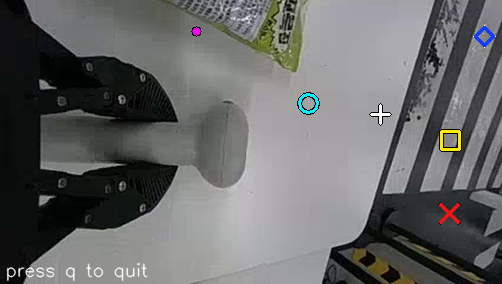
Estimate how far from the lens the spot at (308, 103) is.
about 0.32 m
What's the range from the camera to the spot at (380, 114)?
about 0.41 m
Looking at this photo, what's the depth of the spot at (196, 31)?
about 0.22 m
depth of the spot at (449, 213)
about 3.28 m
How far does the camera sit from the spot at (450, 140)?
about 2.65 m
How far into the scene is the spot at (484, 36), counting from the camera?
about 2.45 m
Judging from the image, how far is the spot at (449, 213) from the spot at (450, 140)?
about 1.23 m
